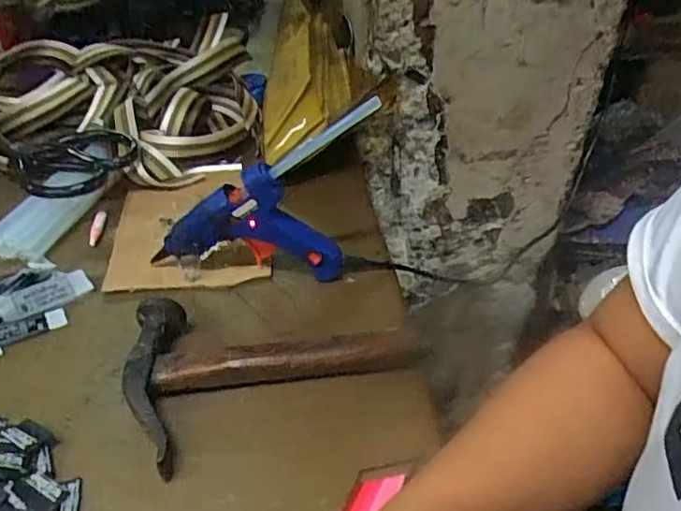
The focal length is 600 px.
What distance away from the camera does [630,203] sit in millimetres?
790

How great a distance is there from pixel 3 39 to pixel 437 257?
0.64 meters

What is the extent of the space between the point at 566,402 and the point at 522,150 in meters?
0.32

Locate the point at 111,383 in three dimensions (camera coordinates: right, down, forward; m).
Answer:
(-0.149, 0.083, 0.386)

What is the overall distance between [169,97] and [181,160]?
10.1 centimetres

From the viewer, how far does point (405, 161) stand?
60.7cm

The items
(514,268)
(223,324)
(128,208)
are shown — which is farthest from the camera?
(514,268)

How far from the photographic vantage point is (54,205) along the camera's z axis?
1.635ft

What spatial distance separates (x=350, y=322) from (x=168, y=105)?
33.9cm

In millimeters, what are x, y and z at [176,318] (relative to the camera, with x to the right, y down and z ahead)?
(-111, 43, 401)

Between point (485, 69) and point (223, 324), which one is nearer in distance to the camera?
point (223, 324)

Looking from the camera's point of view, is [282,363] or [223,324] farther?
[223,324]

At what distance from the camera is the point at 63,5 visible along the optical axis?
0.82 metres

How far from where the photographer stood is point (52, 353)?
40.7 centimetres

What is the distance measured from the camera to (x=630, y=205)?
0.79m

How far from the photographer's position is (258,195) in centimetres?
41.7

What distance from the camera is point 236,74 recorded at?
0.70 m

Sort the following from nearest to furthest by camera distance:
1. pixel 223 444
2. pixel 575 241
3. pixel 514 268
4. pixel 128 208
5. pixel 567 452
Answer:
1. pixel 567 452
2. pixel 223 444
3. pixel 128 208
4. pixel 514 268
5. pixel 575 241

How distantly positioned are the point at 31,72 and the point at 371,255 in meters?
0.56

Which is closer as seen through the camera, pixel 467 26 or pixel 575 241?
pixel 467 26

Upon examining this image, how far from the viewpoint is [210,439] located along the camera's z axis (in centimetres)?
35.0

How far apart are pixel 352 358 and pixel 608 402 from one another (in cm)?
15.2

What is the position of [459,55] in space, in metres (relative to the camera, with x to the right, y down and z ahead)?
(0.100, -0.167, 0.500)
